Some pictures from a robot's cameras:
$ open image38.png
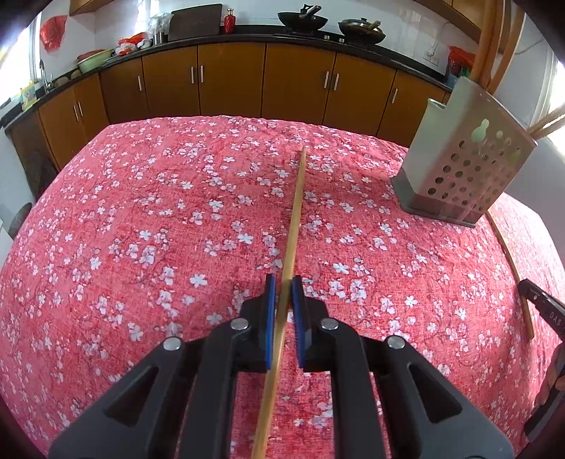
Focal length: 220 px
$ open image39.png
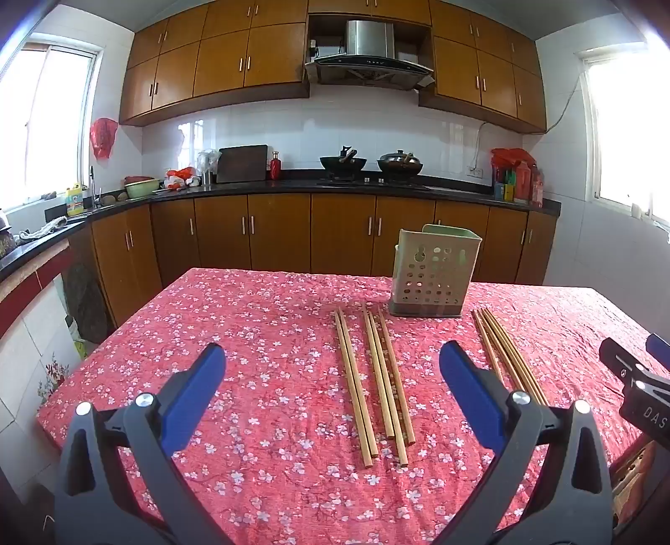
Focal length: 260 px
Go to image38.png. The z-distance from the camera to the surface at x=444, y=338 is 4.4 inches.
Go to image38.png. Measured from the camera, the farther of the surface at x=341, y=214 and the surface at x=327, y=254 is the surface at x=341, y=214.
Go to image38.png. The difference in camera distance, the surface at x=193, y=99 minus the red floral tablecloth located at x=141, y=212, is 35.7 inches.
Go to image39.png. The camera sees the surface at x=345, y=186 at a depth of 57.1 inches.
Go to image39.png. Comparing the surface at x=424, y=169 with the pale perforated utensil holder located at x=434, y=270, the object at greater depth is the surface at x=424, y=169.
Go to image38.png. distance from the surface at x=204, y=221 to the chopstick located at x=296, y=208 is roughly 2.8 inches
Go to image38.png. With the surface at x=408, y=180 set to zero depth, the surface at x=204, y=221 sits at -1.2 inches.
